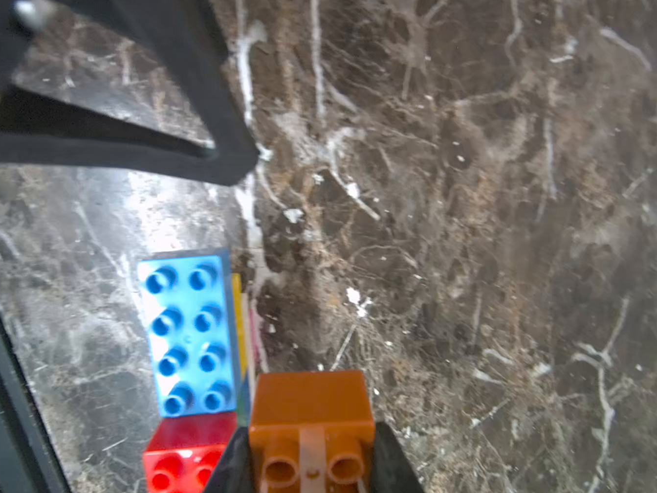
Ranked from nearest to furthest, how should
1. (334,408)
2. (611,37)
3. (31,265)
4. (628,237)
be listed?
1. (334,408)
2. (31,265)
3. (611,37)
4. (628,237)

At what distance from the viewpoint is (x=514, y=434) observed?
249mm

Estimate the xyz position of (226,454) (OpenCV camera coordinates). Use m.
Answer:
(-0.025, 0.048, 0.078)

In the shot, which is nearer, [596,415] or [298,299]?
[298,299]

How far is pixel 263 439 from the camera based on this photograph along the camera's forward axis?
0.080m

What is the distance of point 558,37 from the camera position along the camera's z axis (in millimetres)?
208

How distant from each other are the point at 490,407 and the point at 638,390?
11.6 cm

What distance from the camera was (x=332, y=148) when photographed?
20.1 centimetres

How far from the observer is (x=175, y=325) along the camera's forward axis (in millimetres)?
125

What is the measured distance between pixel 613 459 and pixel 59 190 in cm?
43.1

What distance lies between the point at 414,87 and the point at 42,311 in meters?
0.262

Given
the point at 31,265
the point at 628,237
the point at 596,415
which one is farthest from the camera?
the point at 596,415

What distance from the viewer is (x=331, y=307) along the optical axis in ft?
0.710

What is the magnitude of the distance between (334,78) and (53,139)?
154mm

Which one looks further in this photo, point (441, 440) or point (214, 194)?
point (441, 440)

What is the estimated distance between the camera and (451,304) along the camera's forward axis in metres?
0.227

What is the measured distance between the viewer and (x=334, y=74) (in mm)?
195

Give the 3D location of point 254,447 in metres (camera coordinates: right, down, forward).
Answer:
(-0.019, 0.047, 0.081)

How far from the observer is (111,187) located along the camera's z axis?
0.189m

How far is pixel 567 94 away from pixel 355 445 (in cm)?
23.5

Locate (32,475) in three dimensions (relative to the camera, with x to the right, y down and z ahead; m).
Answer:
(-0.203, 0.145, 0.209)

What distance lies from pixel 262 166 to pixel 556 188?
190mm
